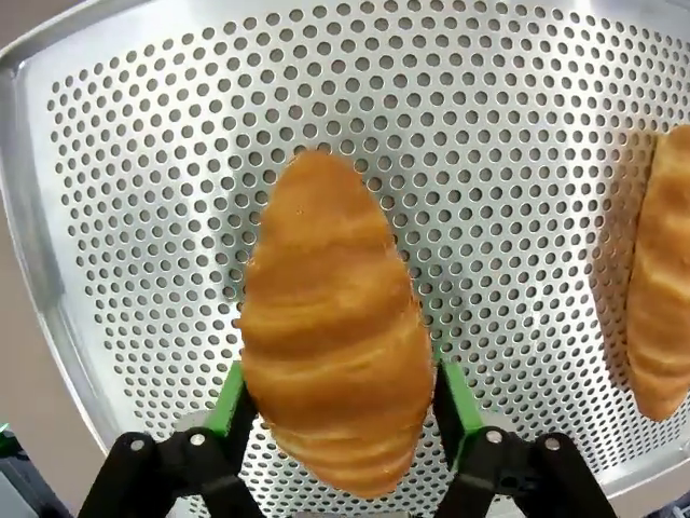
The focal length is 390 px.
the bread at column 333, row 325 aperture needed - 0.060 m
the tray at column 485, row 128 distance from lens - 0.128 m
